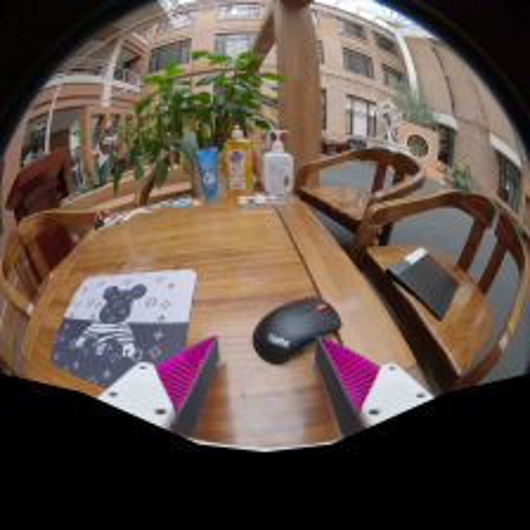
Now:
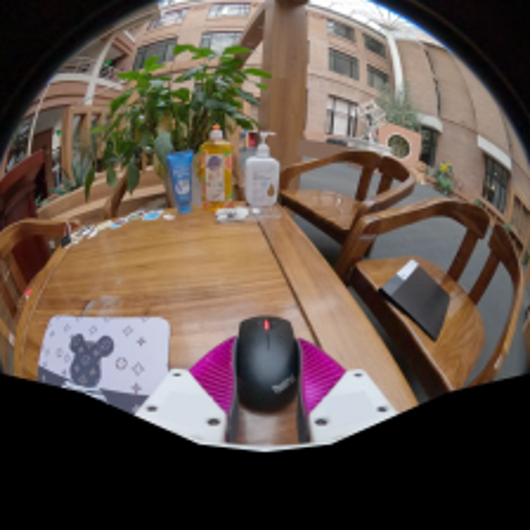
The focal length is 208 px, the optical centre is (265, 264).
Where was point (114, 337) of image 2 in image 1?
[147, 284]
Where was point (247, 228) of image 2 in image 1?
[264, 210]
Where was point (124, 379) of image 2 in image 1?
[151, 313]
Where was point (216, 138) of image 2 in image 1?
[237, 136]
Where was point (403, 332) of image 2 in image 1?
[409, 310]
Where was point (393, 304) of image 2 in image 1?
[399, 283]
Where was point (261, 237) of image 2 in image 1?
[276, 216]
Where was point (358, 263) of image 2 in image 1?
[367, 248]
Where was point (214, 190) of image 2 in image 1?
[236, 180]
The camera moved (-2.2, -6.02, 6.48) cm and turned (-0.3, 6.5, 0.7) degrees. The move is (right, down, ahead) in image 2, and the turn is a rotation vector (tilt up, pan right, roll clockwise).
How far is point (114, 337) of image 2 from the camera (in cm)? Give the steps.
Match in image 1: (147, 284)
Lens distortion: too large to triangulate
Depth by eye: about 19.8 cm
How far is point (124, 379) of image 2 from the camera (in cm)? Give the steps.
Match in image 1: (151, 313)
Lens distortion: too large to triangulate
Depth by eye: about 15.6 cm
